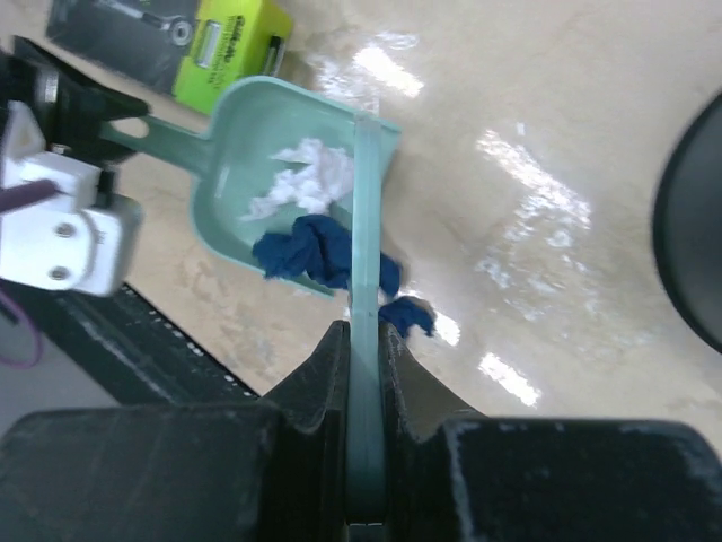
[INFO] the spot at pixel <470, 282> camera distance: 35.8 centimeters
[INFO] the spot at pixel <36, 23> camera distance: 42.9 centimeters
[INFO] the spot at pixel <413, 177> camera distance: 35.7 centimeters
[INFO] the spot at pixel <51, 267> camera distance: 18.0 centimeters
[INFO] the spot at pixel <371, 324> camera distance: 13.2 centimeters
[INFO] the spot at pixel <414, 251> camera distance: 36.6 centimeters
